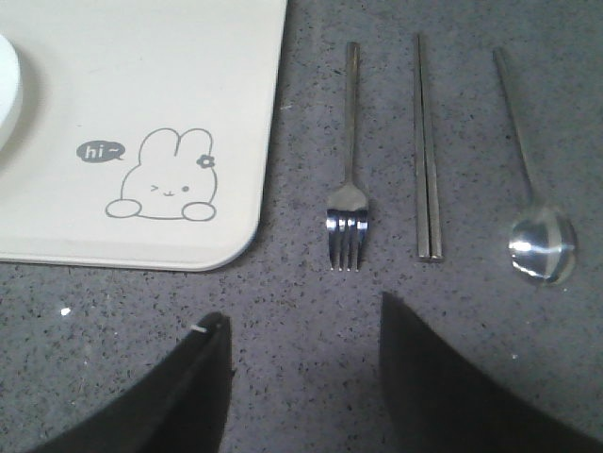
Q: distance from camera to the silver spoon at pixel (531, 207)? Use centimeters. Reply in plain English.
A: From the lens, the silver spoon at pixel (531, 207) is about 27.8 cm away.
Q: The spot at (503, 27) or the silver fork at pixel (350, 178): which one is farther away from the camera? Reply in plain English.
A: Of the pair the spot at (503, 27) and the silver fork at pixel (350, 178), the one farther out is the spot at (503, 27).
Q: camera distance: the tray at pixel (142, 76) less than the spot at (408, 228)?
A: no
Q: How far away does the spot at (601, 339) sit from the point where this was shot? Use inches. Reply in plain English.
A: Along the camera's viewing axis, the spot at (601, 339) is 9.4 in out.
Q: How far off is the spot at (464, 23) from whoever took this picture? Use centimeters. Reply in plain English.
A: The z-distance from the camera to the spot at (464, 23) is 36.0 cm.
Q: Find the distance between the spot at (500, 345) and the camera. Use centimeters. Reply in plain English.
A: The spot at (500, 345) sits 23.9 cm from the camera.
